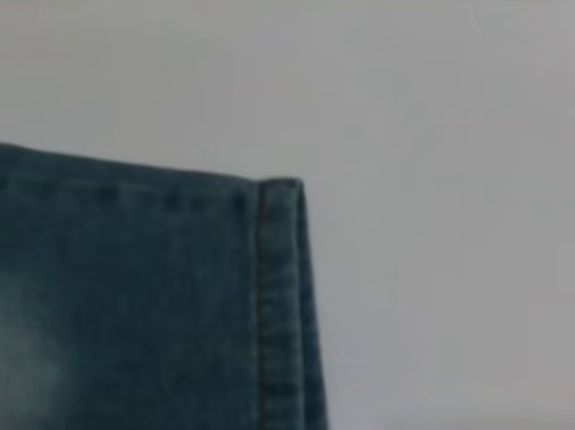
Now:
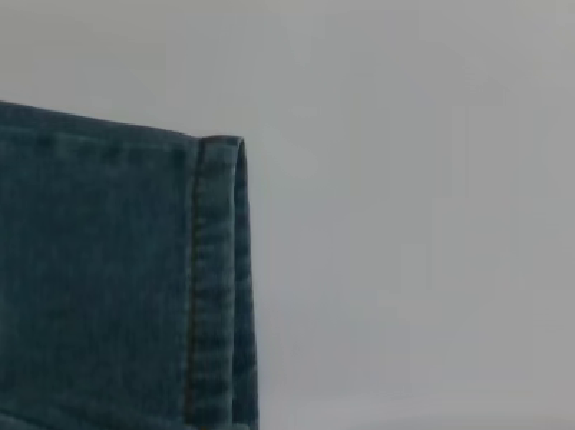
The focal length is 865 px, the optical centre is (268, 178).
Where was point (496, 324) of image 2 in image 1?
[569, 361]
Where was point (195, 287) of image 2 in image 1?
[262, 334]
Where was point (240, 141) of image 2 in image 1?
[299, 183]
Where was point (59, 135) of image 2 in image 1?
[120, 185]
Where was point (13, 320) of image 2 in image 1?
[86, 374]
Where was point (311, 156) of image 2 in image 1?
[369, 194]
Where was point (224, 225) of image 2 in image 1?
[288, 270]
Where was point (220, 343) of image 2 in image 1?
[290, 390]
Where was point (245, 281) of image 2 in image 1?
[311, 325]
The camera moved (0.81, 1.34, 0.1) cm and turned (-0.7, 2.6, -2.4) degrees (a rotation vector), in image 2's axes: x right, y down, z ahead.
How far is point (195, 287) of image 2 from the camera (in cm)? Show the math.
In image 1: (262, 334)
Lens distortion: small
Corrected for the turn = (262, 334) rotated by (0.7, -2.6, 2.4) degrees = (216, 322)
Parallax in y = 322 - 287 = 35 px
Pixels from centre = 322 - 178 = 144 px
Depth = (focal length × move down - pixels from centre × move ahead) / parallax = (865 × 1.34 - 144 × 0.1) / 35 = (1159.1 - 14.4) / 35 = 1144.7 / 35 = 32.7 cm
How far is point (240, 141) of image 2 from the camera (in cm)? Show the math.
In image 1: (299, 183)
Lens distortion: small
Corrected for the turn = (299, 183) rotated by (0.7, -2.6, 2.4) degrees = (260, 173)
Parallax in y = 173 - 141 = 32 px
Pixels from centre = 173 - 178 = -5 px
Depth = (focal length × move down - pixels from centre × move ahead) / parallax = (865 × 1.34 - (-5) × 0.1) / 32 = (1159.1 - (-0.5)) / 32 = 1159.6 / 32 = 36.2 cm
